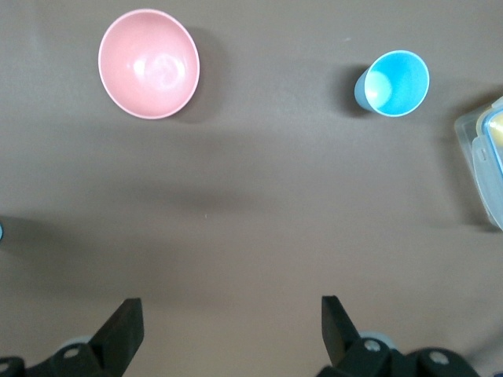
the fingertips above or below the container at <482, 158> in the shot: below
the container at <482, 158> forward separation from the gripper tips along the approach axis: 23 centimetres
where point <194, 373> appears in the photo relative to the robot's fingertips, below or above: below
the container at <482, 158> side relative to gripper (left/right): right
